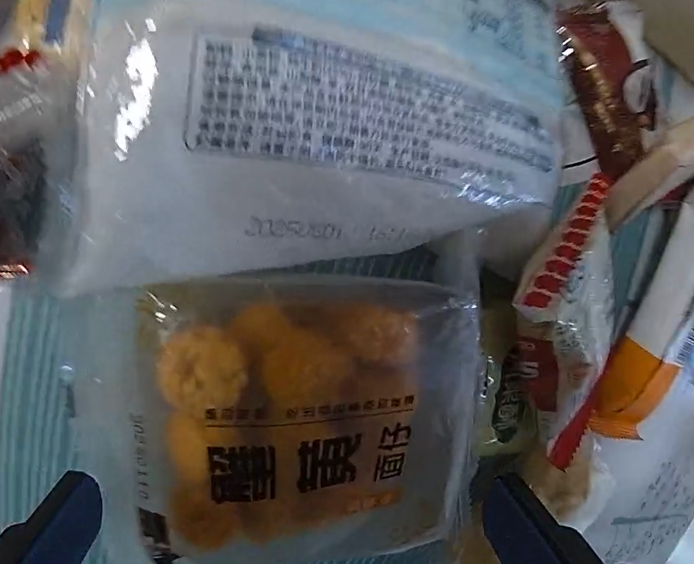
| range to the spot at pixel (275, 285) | 106 mm |
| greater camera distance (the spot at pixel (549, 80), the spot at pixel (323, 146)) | The spot at pixel (549, 80) |
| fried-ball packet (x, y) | (290, 417) |
